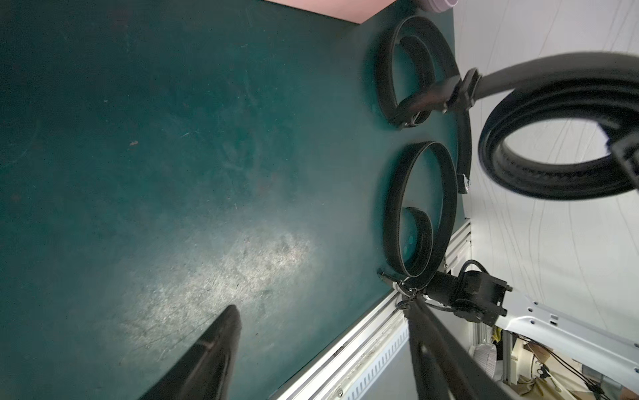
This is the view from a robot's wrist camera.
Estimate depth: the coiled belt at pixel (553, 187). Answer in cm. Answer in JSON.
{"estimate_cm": 20.4}
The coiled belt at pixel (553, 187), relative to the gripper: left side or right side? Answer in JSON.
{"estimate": "right"}
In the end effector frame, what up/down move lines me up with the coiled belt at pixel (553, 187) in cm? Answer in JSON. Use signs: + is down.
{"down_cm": -0.2}
